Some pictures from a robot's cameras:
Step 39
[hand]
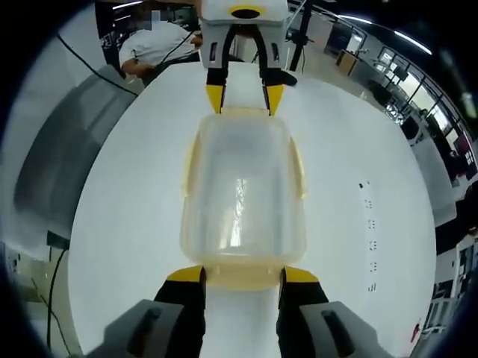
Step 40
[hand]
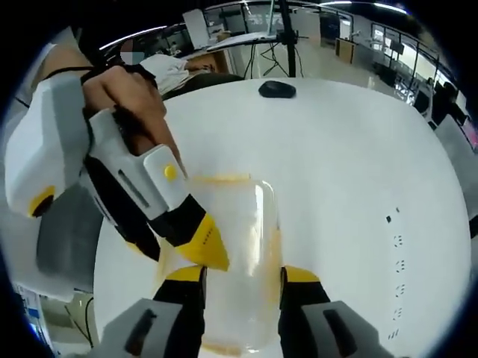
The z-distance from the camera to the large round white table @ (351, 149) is 23.8 centimetres.
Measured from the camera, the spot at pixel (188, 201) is 8.5 centimetres away.
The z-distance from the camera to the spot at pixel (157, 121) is 7.4 centimetres.
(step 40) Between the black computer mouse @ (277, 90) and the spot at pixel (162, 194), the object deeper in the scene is the black computer mouse @ (277, 90).
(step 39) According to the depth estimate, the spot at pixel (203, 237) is 19.5 centimetres from the camera.
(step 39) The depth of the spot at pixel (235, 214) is 21.0 centimetres.
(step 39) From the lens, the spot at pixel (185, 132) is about 27.9 centimetres away.
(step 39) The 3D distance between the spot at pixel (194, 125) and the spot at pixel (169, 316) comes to 30.9 centimetres.
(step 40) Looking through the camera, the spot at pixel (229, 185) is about 25.0 centimetres away.
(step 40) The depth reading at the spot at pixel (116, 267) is 21.0 centimetres.
